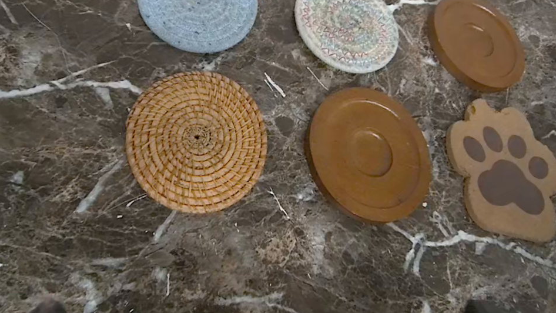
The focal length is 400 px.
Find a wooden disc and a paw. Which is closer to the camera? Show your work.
Wooden disc: pixel (477, 42), depth ≈ 41.9 cm
Paw: pixel (503, 168), depth ≈ 36.1 cm
Compare the depths: 36.1 < 41.9
Closer: paw
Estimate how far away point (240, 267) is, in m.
0.276
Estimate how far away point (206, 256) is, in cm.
27.3
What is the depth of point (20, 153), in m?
0.269
